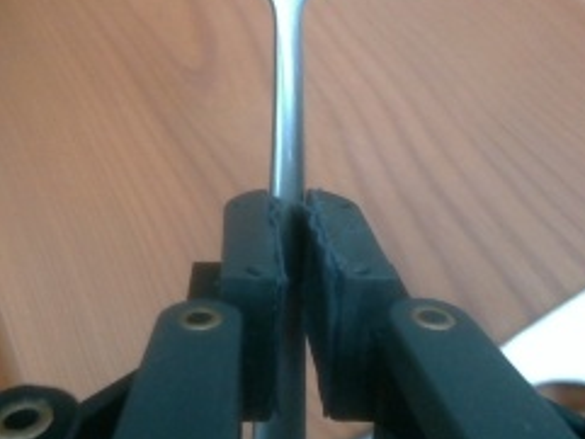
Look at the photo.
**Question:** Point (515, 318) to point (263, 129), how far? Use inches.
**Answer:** 4.2

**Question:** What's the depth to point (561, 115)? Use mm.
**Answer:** 189

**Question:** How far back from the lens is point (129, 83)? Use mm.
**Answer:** 217

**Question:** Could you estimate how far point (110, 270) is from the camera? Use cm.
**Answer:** 19.2

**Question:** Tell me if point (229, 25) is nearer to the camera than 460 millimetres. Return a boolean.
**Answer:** True

